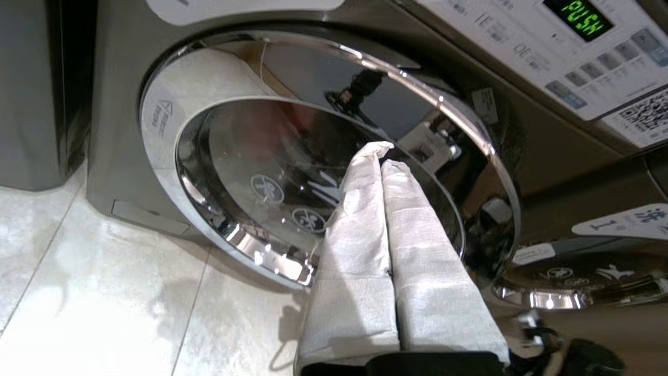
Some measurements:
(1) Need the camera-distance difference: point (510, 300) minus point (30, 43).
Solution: About 568 mm
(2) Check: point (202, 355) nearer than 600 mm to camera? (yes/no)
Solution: No
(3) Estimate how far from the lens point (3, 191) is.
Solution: About 849 mm
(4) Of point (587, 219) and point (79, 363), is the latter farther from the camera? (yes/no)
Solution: Yes
